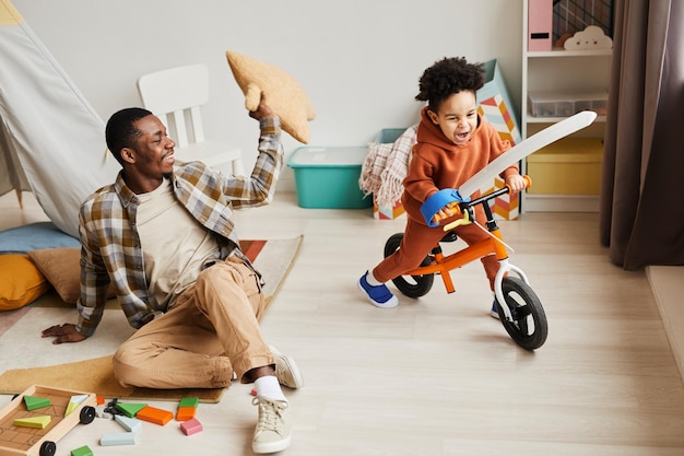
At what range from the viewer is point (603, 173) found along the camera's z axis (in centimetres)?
279

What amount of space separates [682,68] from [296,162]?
164 cm

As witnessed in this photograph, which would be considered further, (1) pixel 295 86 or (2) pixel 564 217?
(2) pixel 564 217

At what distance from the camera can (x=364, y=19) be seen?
3.43m

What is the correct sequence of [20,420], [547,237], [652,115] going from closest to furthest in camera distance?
[20,420] → [652,115] → [547,237]

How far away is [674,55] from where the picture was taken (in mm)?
2359

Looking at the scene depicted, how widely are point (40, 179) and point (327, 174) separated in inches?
45.1

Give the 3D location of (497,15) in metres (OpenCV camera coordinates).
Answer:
(0.64, -0.87, 3.31)

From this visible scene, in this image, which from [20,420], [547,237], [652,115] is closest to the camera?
[20,420]

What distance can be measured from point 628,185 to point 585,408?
3.14 feet

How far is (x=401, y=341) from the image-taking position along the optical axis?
7.73ft

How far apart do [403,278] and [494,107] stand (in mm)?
861

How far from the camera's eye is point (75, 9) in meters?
3.71

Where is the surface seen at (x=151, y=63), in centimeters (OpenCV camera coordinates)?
(-87, -75, 370)

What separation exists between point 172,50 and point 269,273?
4.41ft

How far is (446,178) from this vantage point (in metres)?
2.25

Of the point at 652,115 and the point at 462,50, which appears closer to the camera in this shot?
the point at 652,115

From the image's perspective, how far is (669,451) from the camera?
180 cm

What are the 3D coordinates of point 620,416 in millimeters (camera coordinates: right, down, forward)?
(663, 448, 1930)

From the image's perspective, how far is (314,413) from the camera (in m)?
2.04

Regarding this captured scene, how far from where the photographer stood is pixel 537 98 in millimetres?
3264

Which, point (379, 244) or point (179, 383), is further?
point (379, 244)

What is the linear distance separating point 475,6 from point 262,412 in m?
2.05
